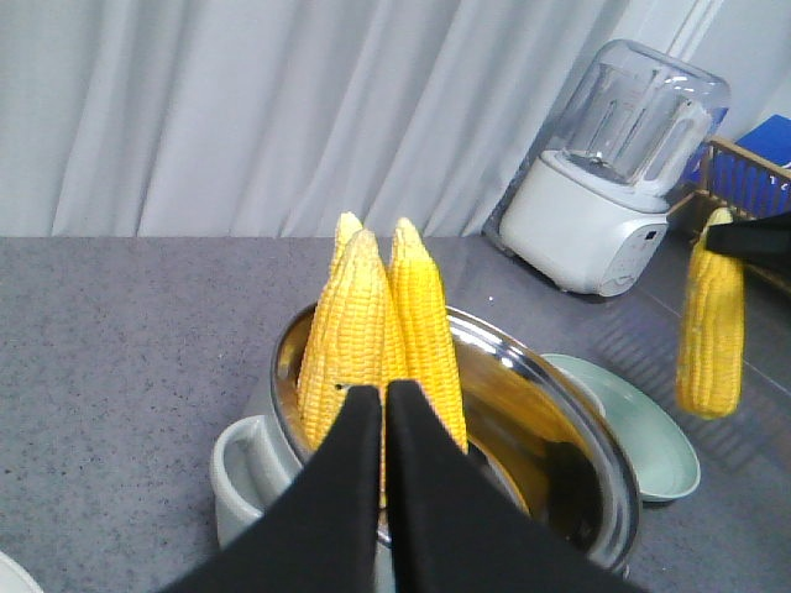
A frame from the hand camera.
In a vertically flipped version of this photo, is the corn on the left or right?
right

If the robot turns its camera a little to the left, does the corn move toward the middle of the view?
no

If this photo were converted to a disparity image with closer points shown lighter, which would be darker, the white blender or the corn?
the white blender

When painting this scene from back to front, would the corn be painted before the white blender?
no

